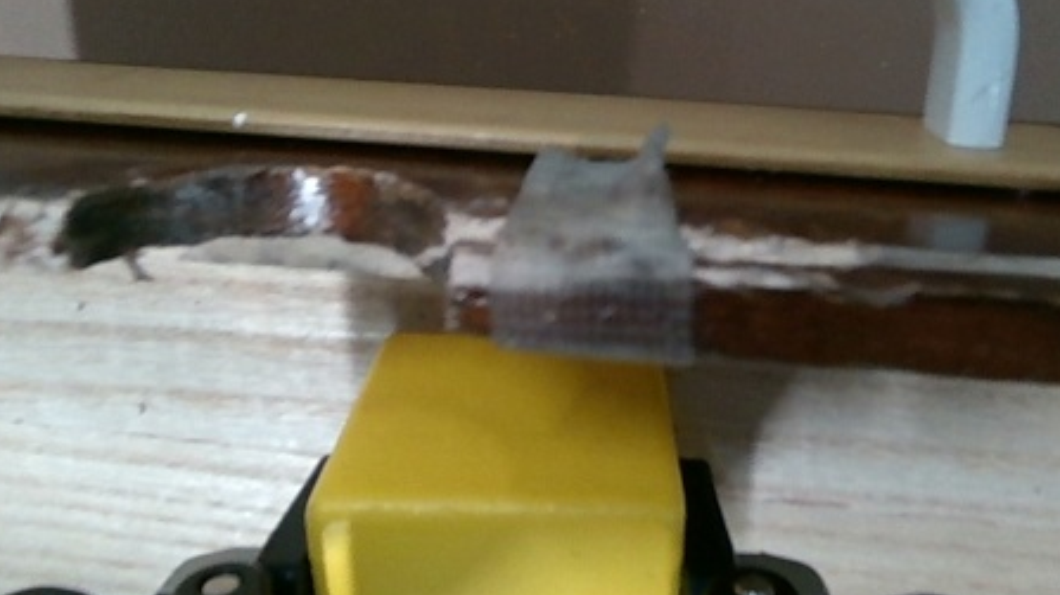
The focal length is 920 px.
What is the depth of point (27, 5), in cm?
28.8
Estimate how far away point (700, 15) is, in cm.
26.8
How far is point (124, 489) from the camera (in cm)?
18.6
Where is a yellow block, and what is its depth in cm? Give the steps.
Location: (496, 513)
Edge pixels: (309, 538), (681, 538)
Span in pixels = 681 - 309 = 372 px
True span ~ 4.7 cm
Distance from the camera = focal length * true span / span in pixels = 920 * 4.7 / 372 = 11.6 cm
